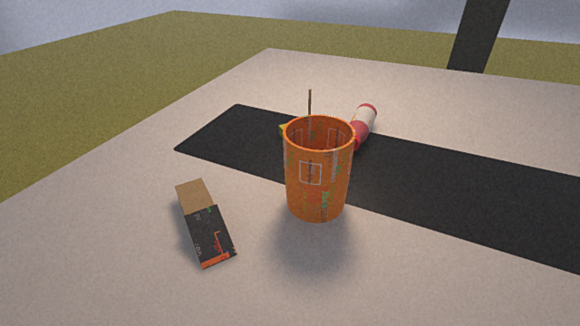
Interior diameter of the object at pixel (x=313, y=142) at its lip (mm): 83 millimetres
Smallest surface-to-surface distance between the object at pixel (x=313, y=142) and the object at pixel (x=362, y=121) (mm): 95 millimetres
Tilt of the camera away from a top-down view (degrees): 53 deg
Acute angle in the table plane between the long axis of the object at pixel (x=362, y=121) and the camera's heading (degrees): 24 deg
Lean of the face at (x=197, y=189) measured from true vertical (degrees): 90 deg
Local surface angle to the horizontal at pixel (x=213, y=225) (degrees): 24 deg
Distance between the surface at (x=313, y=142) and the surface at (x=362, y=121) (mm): 161 millimetres
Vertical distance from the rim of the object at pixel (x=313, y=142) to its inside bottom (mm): 118 millimetres
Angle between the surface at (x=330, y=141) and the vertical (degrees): 1 deg
